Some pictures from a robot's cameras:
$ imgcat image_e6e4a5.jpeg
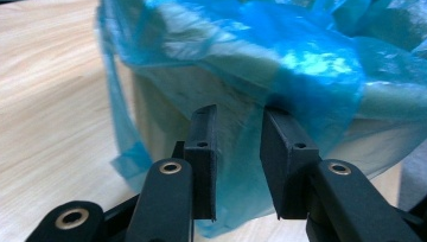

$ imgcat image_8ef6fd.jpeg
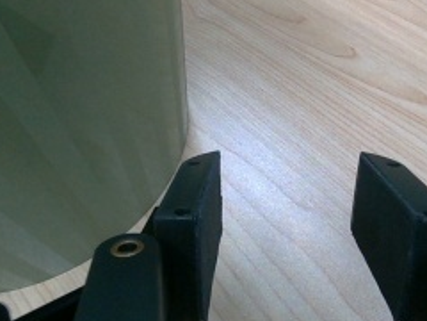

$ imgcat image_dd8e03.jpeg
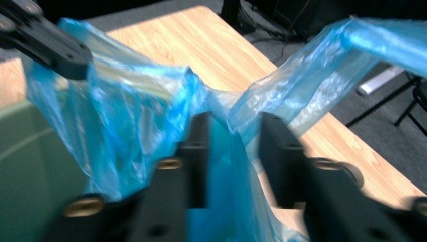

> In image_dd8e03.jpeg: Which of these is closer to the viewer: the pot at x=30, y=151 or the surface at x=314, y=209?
The surface at x=314, y=209 is nearer.
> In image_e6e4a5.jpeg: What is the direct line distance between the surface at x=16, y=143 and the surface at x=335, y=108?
Best guess: 28.5 cm.
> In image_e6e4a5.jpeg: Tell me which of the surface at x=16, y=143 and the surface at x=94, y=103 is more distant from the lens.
the surface at x=94, y=103
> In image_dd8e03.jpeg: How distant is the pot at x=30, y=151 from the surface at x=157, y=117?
It's about 11.5 cm.
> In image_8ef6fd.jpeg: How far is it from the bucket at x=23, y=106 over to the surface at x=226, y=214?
9.7 cm
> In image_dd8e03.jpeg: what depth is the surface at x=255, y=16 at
I'd estimate 164.2 cm.
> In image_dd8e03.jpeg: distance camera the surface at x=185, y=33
The camera is 54.3 cm from the surface at x=185, y=33.
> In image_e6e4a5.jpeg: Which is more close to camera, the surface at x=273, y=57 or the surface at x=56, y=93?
That would be the surface at x=273, y=57.
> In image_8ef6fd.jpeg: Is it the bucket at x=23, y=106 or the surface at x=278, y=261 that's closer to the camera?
The bucket at x=23, y=106, by the look of it.
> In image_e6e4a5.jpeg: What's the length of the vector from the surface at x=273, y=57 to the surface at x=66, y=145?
About 24.5 cm, straight-line.
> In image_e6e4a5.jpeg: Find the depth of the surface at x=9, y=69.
Somewhere near 30.5 cm.
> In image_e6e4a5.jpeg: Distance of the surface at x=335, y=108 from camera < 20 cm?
Yes.
